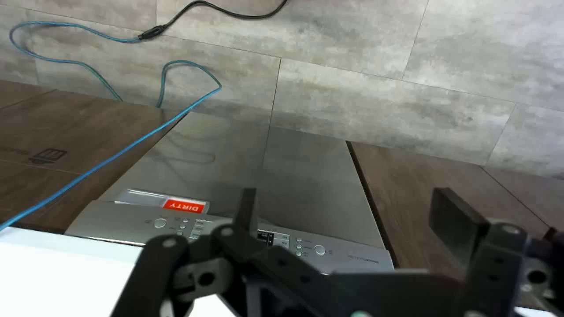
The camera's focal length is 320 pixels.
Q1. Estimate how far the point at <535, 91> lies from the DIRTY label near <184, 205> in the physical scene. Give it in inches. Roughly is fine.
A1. 51 in

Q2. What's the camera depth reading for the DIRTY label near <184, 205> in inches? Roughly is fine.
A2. 26 in

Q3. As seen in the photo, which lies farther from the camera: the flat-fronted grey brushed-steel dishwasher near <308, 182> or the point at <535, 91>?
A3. the point at <535, 91>

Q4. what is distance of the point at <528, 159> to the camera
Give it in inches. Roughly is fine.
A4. 51 in

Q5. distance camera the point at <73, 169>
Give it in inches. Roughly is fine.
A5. 28 in

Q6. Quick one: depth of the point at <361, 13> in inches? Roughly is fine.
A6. 43 in

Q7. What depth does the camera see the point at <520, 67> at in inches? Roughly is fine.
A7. 45 in

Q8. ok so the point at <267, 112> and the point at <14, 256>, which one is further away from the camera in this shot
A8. the point at <267, 112>

